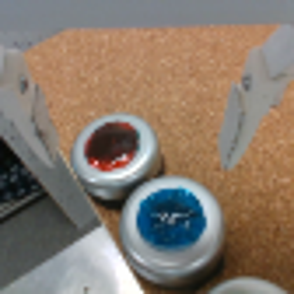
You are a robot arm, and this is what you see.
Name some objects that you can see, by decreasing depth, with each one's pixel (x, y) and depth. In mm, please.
- black keyboard: [19, 187]; 1953 mm
- white round container: [113, 127]; 288 mm
- white round container: [169, 229]; 224 mm

